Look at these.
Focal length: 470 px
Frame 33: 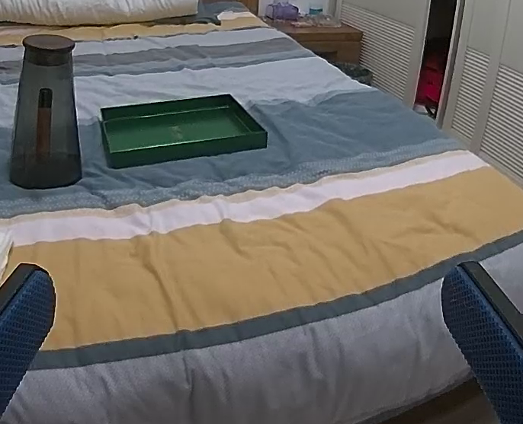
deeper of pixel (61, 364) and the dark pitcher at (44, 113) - The dark pitcher at (44, 113)
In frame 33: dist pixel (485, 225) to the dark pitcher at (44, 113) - 704 millimeters
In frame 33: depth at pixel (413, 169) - 830 millimeters
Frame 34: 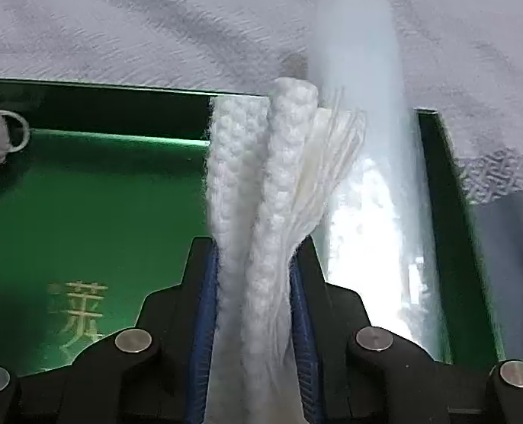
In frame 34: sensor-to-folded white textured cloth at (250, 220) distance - 106 millimeters
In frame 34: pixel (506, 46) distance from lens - 292 millimeters
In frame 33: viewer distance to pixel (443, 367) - 618 millimeters
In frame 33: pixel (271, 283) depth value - 574 millimeters
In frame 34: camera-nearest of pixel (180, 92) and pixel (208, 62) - Pixel (180, 92)
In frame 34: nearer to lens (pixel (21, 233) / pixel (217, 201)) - Pixel (217, 201)
